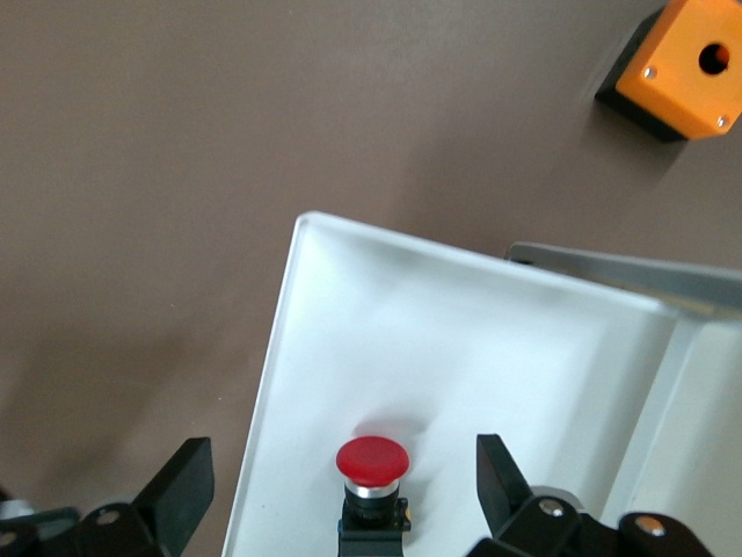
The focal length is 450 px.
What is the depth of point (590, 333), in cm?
24.2
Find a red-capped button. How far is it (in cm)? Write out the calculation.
Pixel: (372, 461)
Edge pixels: (336, 461), (408, 461)
Apparent size = 408 - 336 = 72 px
True size ≈ 3.8 cm
Depth = focal length · true size / apparent size = 450 · 3.8 / 72 = 23.8 cm
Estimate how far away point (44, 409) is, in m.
0.412
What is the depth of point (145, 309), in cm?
39.7
